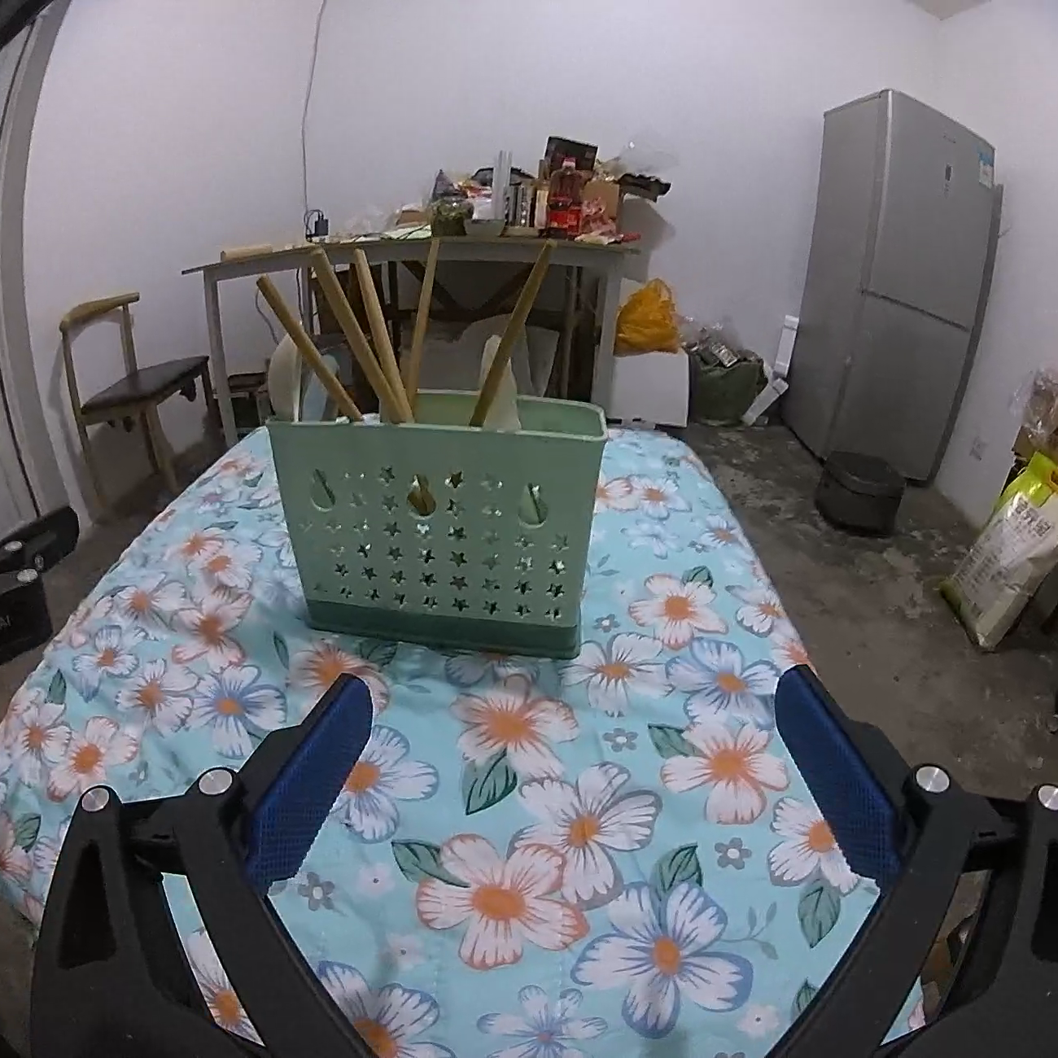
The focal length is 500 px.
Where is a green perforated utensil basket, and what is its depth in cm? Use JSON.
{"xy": [487, 570], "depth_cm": 27.6}
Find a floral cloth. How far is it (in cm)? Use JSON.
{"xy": [600, 842], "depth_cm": 20.1}
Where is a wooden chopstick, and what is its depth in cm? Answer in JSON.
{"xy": [491, 383], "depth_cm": 23.1}
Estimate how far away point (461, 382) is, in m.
1.52
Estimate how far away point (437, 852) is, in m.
0.19
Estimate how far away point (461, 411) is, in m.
0.29
